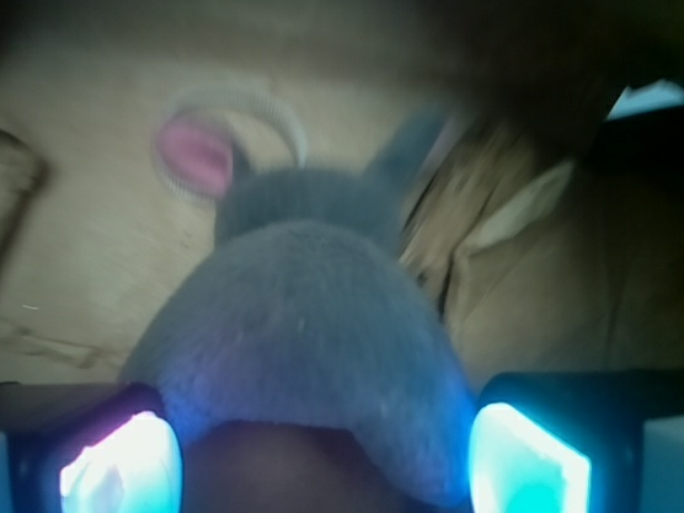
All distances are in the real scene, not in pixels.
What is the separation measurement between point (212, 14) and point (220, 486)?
0.358 feet

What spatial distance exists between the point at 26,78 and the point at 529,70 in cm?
12.7

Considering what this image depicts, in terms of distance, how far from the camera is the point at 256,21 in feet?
0.319

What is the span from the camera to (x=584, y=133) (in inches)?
4.57

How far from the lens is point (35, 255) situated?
8.0 cm

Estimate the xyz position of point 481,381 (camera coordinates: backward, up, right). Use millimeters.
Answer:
(-100, -31, 34)

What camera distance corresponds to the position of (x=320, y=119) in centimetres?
10.2

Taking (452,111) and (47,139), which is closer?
(47,139)

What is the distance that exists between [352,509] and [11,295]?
3.46 inches

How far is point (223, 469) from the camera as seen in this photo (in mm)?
83

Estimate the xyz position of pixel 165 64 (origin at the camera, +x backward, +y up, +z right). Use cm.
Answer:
(-9.5, 4.7, -4.3)

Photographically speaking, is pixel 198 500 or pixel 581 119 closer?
pixel 198 500

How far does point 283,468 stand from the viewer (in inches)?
3.40

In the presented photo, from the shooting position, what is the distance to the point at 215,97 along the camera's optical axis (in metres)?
0.097

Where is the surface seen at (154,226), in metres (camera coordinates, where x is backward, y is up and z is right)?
(-0.088, 0.007, -0.042)

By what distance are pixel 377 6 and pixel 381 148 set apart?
0.035m

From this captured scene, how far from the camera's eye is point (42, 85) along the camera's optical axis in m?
0.087

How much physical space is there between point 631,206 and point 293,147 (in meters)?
0.092

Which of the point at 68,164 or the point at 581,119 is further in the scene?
the point at 581,119

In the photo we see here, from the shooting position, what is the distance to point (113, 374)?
0.080m
